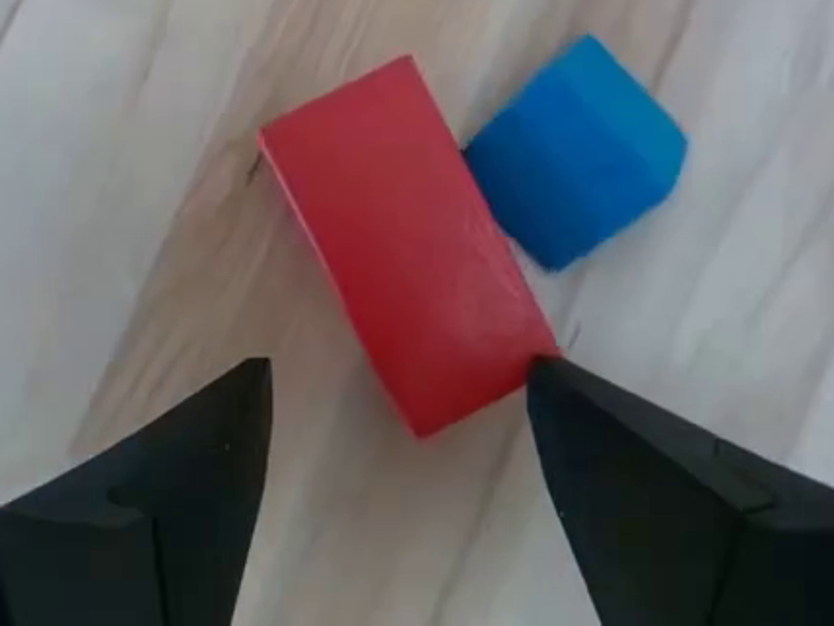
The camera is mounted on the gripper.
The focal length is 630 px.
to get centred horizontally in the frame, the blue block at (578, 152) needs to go left.
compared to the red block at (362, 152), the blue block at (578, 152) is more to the right in this shot.
